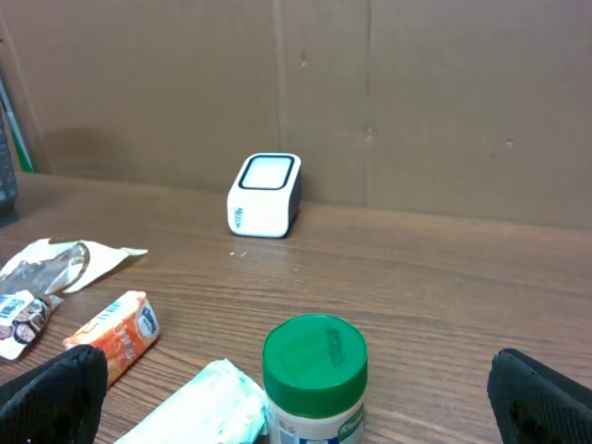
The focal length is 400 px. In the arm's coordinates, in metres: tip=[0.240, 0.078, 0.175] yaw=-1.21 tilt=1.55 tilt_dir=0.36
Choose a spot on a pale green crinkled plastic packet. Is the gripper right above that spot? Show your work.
Pale green crinkled plastic packet: pixel (211, 413)
Going straight down, the gripper lands: below the image
Error right in the image ≈ -0.066 m
Error up in the image ≈ 0.114 m
Image right, in the arm's axes = (cos(yaw), sin(yaw)) = (cos(-1.21), sin(-1.21)) = (0.353, -0.936)
Image up, in the arm's axes = (-sin(yaw), cos(yaw)) = (0.936, 0.353)
Move = error right × image right + error up × image up = -0.066 × (0.353, -0.936) + 0.114 × (0.936, 0.353) = (0.083, 0.102) m
Target = tip + move = (0.240, 0.078) + (0.083, 0.102) = (0.323, 0.180) m
Distance to move = √(0.083² + 0.102²) = 0.132 m
Lined up (within 0.02 m)? 0.132 ≥ 0.02, so no
